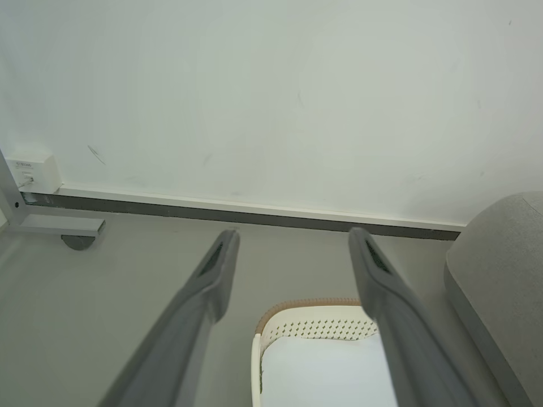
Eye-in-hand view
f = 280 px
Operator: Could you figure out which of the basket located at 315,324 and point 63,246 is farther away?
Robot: The more distant is point 63,246.
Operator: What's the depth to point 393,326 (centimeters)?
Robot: It's roughly 6.6 cm from the lens.
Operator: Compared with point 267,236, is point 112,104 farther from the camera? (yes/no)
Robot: no
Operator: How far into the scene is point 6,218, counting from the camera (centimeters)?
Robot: Estimated at 60.0 cm.
